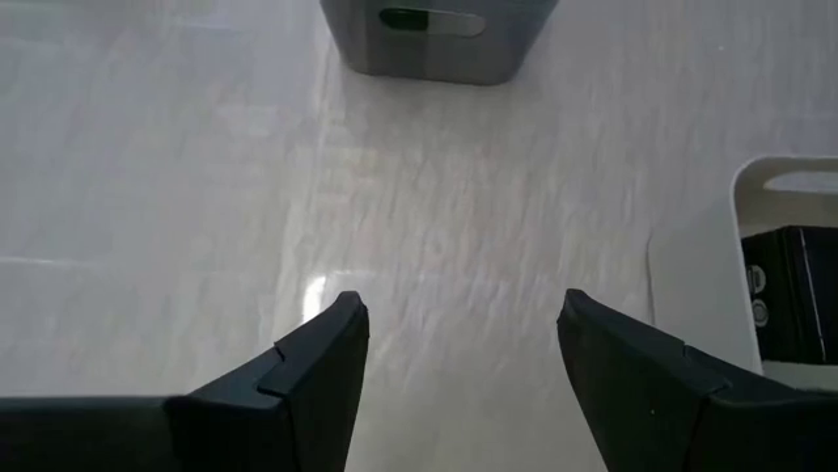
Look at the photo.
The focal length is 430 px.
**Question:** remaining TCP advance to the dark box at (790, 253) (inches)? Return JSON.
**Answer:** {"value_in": 2.7}

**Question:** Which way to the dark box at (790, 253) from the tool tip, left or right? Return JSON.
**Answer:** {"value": "right"}

